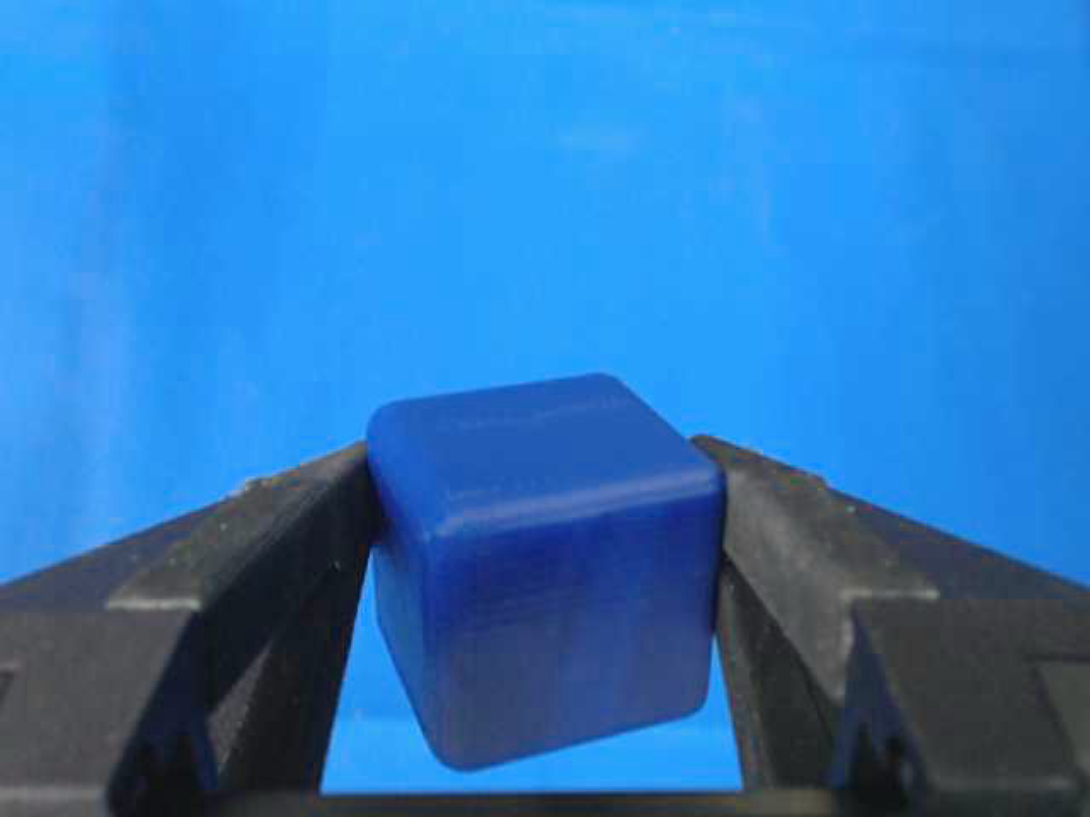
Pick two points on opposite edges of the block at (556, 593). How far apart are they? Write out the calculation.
Physical span ≈ 4.8 cm
Edges: (528, 383), (577, 742)
Span in pixels = √((577 − 528)² + (742 − 383)²) = 362 px
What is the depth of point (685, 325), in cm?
39.0
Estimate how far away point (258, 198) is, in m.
0.40
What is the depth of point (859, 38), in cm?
44.3
